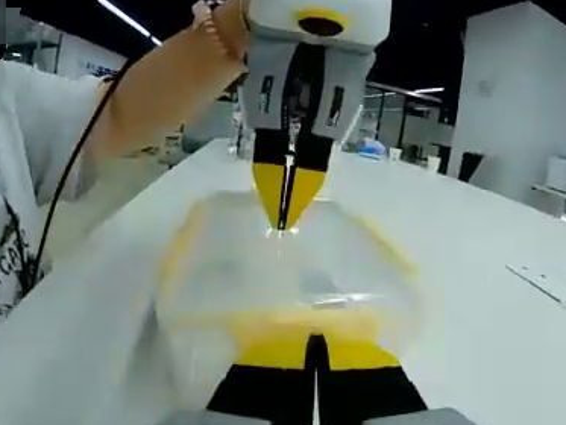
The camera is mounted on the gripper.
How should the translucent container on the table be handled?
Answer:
Grip it gently by its rim and keep it level, so the thin plastic doesn't bend or tip.
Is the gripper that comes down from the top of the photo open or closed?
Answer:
It looks closed, with its two yellow-tipped fingers together.
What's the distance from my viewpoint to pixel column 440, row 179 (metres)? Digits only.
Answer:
1.258
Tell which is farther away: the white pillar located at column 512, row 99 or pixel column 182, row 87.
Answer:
white pillar located at column 512, row 99
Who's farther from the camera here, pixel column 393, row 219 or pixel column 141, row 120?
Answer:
pixel column 393, row 219
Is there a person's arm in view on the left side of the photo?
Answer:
Yes, an arm reaches in from the left towards the top of the photo.
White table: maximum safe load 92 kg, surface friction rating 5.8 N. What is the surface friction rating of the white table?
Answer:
5.8 N
